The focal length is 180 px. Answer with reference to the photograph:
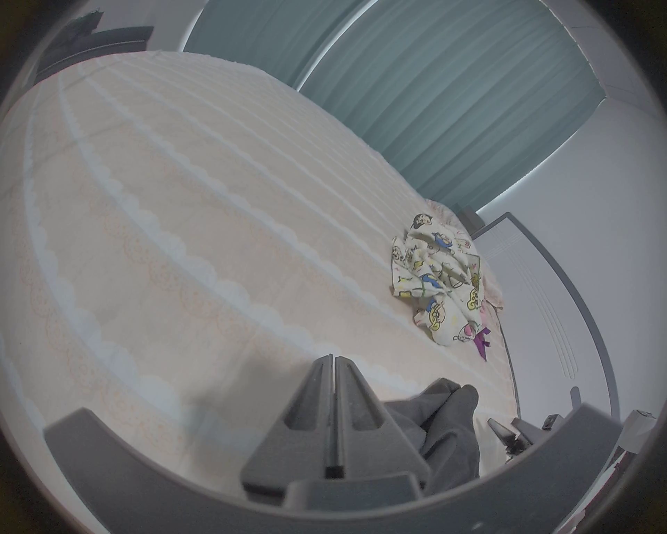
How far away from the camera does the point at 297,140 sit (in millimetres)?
325

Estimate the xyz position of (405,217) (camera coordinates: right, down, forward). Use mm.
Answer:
(207, -144, 486)

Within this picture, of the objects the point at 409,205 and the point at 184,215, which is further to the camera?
the point at 409,205

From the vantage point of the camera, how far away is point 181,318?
0.282 feet

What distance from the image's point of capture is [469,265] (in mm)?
317

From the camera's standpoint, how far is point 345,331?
157 mm

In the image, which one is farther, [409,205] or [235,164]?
[409,205]

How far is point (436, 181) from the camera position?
129.6 centimetres

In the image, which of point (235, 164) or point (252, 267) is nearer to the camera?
point (252, 267)

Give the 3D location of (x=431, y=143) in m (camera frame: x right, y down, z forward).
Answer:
(0.752, -0.941, 1.101)

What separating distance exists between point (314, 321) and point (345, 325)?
0.032 metres

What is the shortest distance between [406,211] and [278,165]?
0.434 m

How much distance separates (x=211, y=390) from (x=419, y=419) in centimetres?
16.8

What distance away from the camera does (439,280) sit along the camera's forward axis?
28.4cm

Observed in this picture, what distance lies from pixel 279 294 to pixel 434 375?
230mm

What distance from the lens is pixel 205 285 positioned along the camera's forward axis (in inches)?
4.11

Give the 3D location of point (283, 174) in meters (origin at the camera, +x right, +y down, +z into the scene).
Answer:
(-0.067, -0.128, 0.226)

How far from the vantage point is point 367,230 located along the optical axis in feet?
0.940

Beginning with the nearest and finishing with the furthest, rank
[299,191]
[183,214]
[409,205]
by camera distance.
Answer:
1. [183,214]
2. [299,191]
3. [409,205]

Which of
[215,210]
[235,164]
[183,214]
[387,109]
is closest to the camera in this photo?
[183,214]

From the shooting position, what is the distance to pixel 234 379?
8.8 centimetres

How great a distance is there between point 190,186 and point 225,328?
13.1cm

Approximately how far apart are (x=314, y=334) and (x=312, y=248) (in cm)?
8.7
